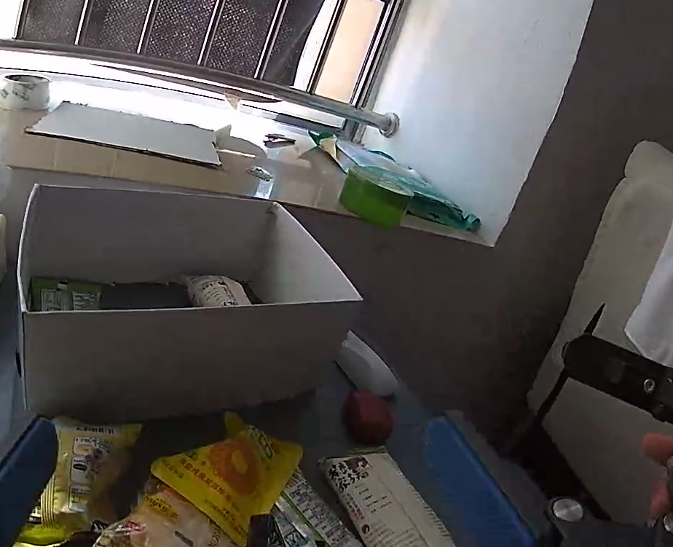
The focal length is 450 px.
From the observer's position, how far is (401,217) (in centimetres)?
65.0

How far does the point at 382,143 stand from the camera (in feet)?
3.656

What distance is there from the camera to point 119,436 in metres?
0.255

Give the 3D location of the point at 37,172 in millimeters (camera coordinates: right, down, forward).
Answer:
(-312, -112, 390)

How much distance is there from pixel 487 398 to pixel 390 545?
0.965 metres

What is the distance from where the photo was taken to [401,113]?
3.470ft

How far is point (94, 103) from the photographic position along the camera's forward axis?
0.663 m

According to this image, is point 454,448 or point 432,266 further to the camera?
point 432,266

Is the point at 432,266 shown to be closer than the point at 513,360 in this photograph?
Yes

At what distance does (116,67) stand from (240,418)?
2.367ft

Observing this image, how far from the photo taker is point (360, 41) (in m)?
1.000

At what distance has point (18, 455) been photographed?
0.233 ft

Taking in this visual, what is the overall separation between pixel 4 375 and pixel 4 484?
316 mm

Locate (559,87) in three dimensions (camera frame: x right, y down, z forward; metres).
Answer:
(0.417, -0.328, 0.687)

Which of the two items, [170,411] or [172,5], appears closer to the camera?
[170,411]

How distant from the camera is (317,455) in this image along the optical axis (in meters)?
0.383

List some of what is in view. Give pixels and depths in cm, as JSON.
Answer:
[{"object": "box", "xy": [183, 364], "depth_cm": 31.9}]

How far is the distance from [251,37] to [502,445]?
4.722 ft
